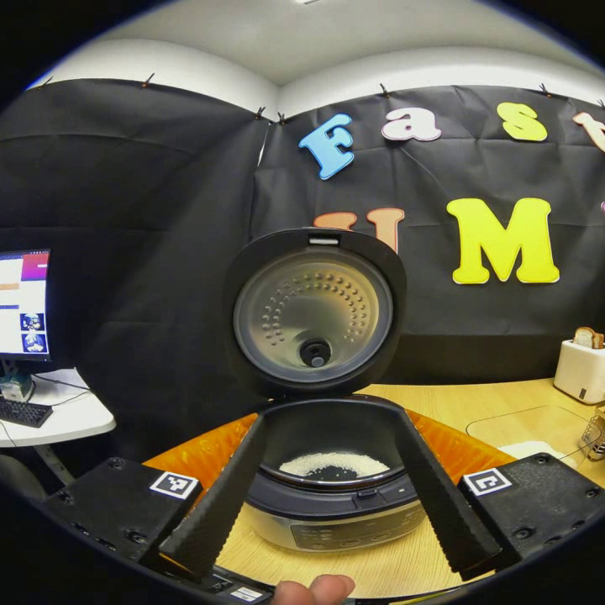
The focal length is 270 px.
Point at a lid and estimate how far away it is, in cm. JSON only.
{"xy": [315, 284], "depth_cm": 29.2}
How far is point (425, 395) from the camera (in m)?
0.670
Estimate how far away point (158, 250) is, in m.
0.729
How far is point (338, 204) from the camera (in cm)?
87.2
